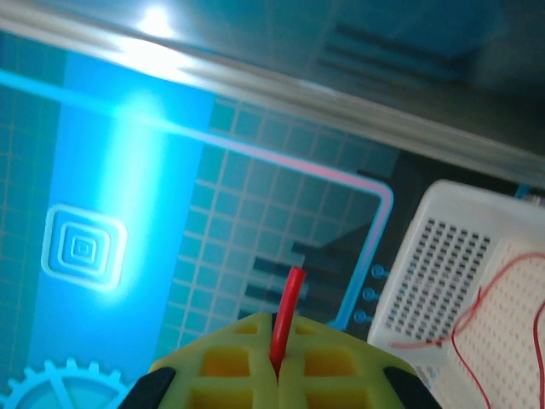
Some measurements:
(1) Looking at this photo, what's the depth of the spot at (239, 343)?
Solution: 7.3cm
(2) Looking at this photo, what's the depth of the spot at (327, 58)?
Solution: 25.7cm
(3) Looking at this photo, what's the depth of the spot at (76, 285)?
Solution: 48.5cm
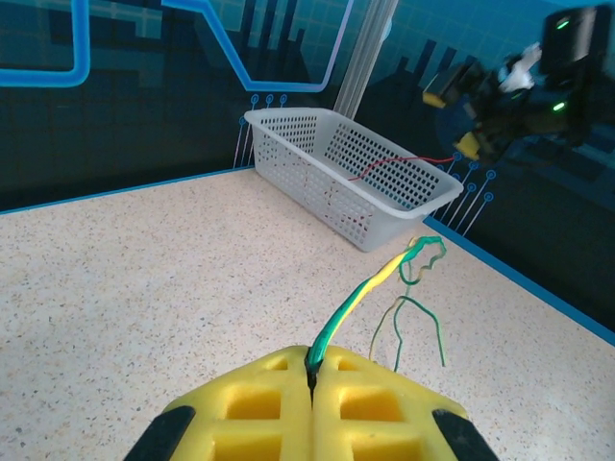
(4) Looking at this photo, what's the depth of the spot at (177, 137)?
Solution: 58.9cm
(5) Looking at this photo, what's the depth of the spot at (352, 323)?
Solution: 45.9cm
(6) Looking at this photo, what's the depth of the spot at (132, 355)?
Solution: 34.1cm
